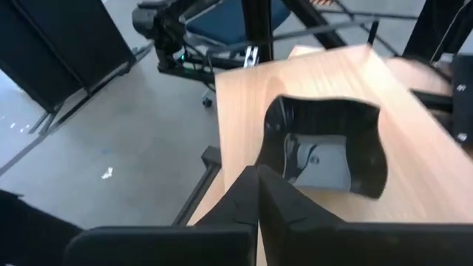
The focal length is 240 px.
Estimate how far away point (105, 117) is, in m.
1.820
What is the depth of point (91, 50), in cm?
190.0
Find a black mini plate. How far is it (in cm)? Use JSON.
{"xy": [322, 151], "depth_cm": 20.1}
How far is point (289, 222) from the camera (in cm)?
6.1
